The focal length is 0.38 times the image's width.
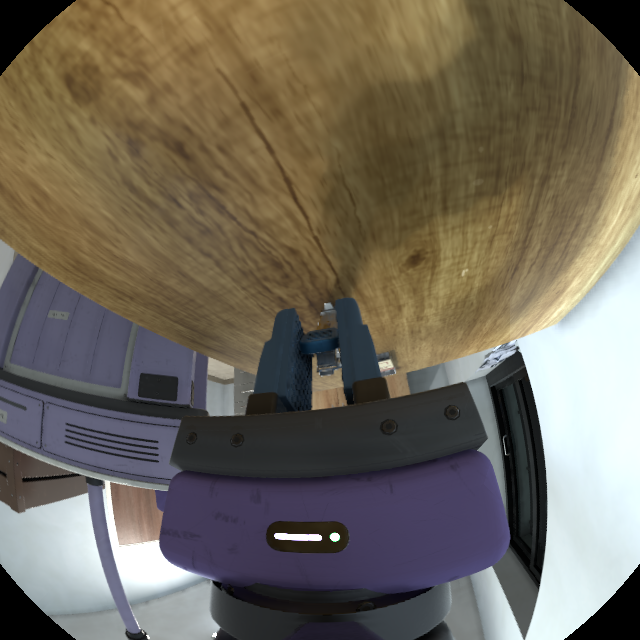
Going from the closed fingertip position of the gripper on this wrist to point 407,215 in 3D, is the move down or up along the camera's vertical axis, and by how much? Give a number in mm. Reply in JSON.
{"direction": "up", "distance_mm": 65}

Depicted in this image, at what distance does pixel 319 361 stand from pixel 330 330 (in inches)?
0.68

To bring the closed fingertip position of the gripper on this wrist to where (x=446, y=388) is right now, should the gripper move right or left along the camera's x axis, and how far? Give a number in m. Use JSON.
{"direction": "right", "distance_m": 0.035}

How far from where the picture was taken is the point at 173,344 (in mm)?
387

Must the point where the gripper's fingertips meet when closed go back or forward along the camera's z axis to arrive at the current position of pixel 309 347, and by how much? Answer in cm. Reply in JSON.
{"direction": "back", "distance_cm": 2.3}

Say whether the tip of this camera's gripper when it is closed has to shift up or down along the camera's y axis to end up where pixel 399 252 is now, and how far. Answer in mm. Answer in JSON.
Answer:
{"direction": "up", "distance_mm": 51}

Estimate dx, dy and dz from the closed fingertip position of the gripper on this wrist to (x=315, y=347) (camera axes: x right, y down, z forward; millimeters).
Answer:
(-3, 7, -23)

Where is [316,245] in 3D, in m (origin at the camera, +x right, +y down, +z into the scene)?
(-0.002, -0.044, 0.140)

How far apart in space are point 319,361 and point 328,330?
0.66 inches

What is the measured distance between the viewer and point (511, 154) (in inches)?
3.10

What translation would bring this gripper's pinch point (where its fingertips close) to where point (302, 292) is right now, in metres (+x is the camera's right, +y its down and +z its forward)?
(-0.015, -0.027, 0.051)

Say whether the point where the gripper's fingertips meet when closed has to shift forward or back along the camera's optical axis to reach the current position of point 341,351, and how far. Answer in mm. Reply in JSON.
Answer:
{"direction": "back", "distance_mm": 40}

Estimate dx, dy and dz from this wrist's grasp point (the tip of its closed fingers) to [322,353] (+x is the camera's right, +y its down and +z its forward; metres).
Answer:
(0.000, 0.011, -0.008)

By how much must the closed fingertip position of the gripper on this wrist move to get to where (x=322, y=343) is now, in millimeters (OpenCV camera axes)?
(0, 5, -23)

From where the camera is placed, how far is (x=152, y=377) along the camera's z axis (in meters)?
0.342

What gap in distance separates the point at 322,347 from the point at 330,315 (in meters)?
0.091

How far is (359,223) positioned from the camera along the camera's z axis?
0.127 m

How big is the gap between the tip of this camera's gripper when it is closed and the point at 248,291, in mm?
73

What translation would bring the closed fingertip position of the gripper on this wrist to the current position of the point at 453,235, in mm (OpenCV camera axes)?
(87, -62, 6)

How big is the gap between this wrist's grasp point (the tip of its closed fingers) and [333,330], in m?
0.011
